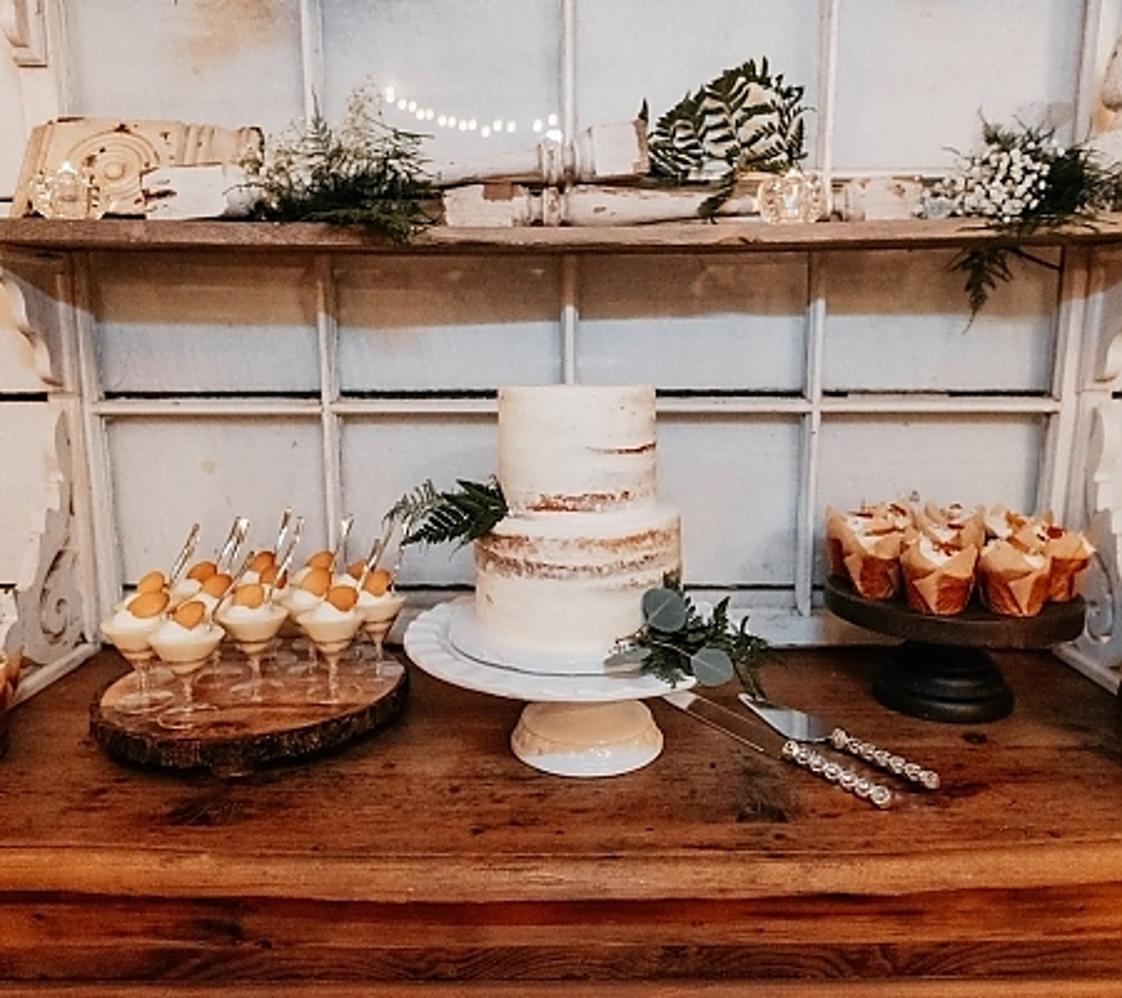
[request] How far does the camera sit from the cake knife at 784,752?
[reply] about 144.9 cm
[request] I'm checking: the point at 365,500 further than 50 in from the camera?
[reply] yes
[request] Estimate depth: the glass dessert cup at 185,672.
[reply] about 146.0 cm
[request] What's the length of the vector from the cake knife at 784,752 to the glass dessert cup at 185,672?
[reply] about 58.5 cm
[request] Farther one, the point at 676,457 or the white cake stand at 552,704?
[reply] the point at 676,457
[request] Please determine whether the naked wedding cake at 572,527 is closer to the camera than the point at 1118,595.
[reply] yes
